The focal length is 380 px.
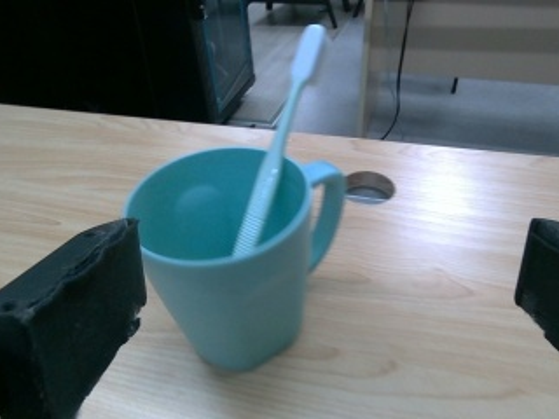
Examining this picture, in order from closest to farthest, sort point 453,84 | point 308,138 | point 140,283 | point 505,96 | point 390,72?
point 140,283
point 308,138
point 390,72
point 505,96
point 453,84

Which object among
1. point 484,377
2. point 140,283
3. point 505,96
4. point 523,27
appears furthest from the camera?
point 505,96

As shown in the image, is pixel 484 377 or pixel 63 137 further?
pixel 63 137

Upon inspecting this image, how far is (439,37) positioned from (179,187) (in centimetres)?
130.1

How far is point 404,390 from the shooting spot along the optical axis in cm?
20.0

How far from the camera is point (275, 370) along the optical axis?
0.215 m

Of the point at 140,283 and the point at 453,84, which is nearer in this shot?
the point at 140,283

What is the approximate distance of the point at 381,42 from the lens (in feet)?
4.277

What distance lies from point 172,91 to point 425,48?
3.032 feet

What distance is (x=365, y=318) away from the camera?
236mm

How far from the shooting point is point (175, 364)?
0.223 m

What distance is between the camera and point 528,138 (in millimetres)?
1558

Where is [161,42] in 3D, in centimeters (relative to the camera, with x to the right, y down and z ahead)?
(-40.6, -57.8, 132.9)

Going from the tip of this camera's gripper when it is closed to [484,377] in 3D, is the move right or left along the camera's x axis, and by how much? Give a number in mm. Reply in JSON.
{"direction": "right", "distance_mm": 98}

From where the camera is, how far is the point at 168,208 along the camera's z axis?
0.678 feet

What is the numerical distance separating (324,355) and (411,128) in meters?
1.633

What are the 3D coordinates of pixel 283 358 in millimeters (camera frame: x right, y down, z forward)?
(3, 87, 220)

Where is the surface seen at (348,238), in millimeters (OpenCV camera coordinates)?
(53, 22, 290)

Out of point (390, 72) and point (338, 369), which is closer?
point (338, 369)

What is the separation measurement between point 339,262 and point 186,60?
1.313 metres

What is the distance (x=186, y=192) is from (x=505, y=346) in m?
0.204

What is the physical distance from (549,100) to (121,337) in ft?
7.470

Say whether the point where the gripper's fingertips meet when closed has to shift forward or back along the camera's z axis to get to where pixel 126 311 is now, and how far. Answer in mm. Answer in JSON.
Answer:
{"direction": "back", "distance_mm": 30}

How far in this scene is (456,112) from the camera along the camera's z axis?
176.7cm

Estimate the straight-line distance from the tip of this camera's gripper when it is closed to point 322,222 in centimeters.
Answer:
12.6

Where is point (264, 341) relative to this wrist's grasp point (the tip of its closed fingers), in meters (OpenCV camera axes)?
(-0.022, 0.063, 0.090)

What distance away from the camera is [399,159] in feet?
1.207
